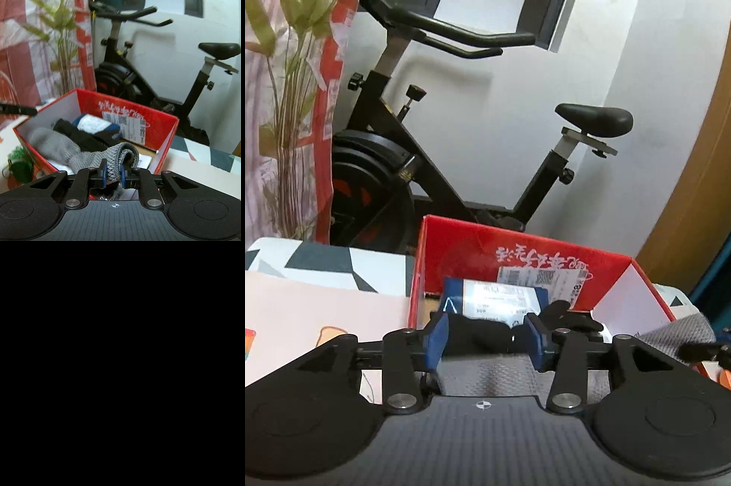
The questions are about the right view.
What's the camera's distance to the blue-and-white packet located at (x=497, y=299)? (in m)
0.32 meters

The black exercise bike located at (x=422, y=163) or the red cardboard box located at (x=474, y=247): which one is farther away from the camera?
The black exercise bike

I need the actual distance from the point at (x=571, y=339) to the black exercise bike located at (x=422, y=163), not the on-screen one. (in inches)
30 inches

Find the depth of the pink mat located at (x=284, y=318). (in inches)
11 inches

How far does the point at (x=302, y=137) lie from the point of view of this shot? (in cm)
43 centimeters

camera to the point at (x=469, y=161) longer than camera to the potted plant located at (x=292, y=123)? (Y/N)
Y

